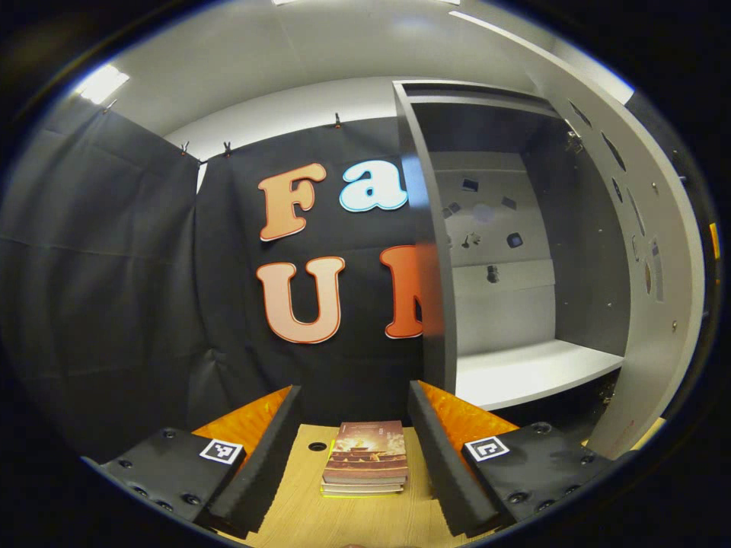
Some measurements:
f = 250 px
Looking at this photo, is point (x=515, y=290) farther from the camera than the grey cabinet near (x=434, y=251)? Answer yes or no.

yes

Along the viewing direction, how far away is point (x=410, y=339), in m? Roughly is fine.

~0.70 m

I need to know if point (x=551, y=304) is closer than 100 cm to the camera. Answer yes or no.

yes

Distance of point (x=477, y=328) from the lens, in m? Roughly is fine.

~0.54 m

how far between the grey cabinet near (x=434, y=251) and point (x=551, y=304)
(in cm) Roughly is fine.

~47 cm

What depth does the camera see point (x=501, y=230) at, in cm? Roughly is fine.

~56 cm

